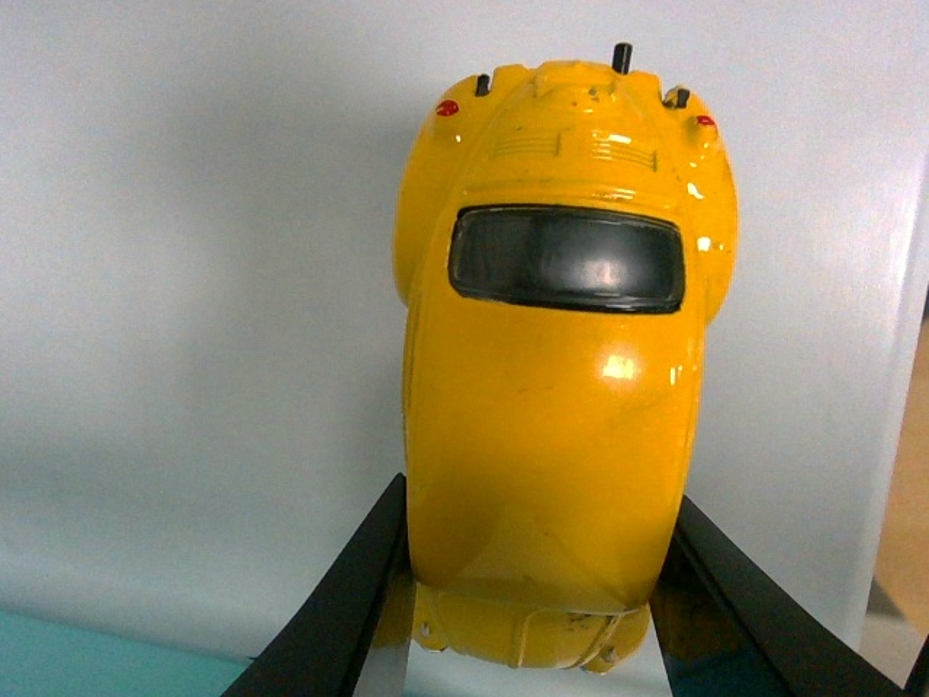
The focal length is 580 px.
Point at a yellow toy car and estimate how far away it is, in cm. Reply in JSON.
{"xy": [552, 423], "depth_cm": 6.8}
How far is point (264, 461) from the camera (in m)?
0.168
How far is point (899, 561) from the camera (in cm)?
14.4
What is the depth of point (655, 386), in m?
0.069
